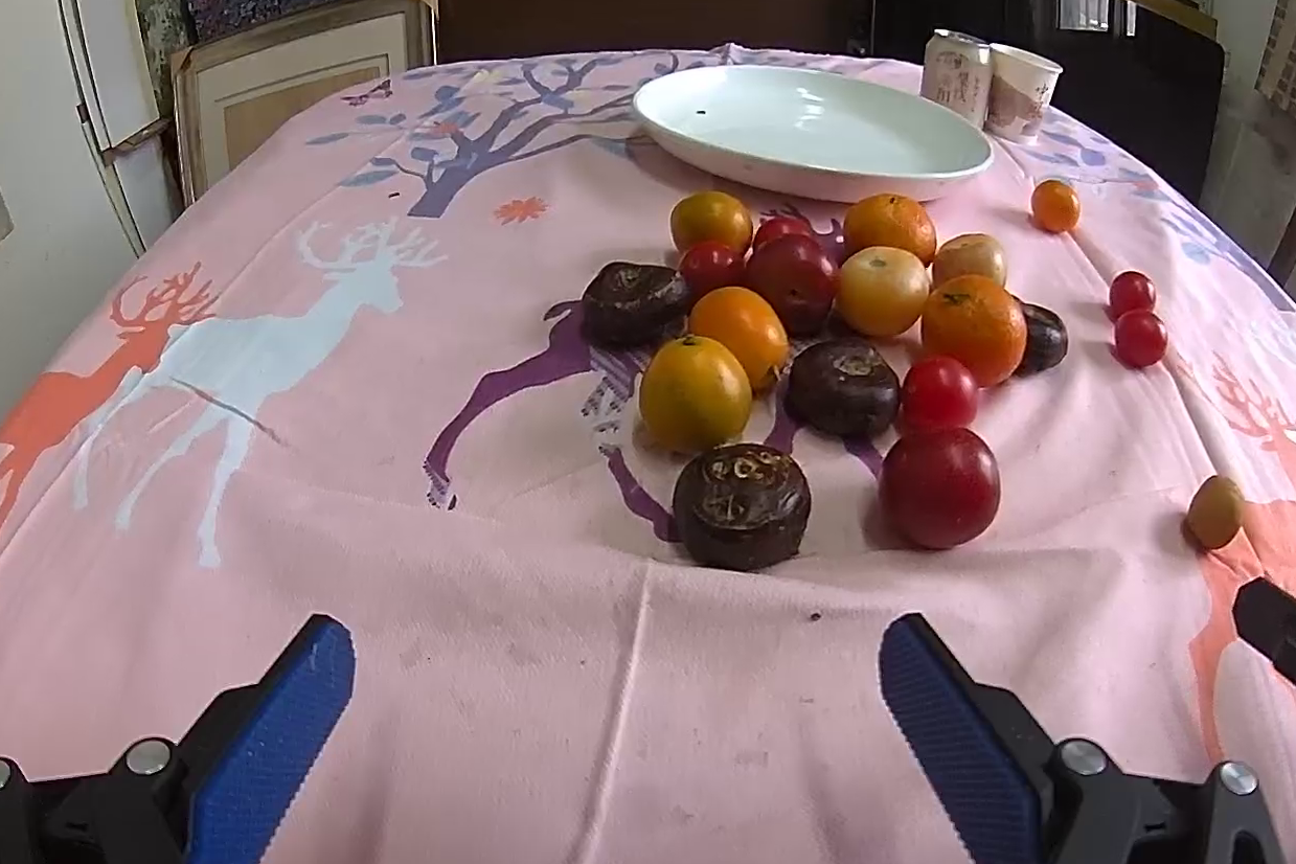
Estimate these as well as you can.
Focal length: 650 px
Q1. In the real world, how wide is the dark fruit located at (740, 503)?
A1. About 4.0 centimeters

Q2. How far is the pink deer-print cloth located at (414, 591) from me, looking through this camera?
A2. About 18.1 centimeters

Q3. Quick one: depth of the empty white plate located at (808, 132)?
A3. About 44.0 centimeters

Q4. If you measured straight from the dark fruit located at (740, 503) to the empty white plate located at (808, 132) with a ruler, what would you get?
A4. About 38.5 centimeters

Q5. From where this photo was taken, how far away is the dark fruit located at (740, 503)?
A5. About 17.7 centimeters

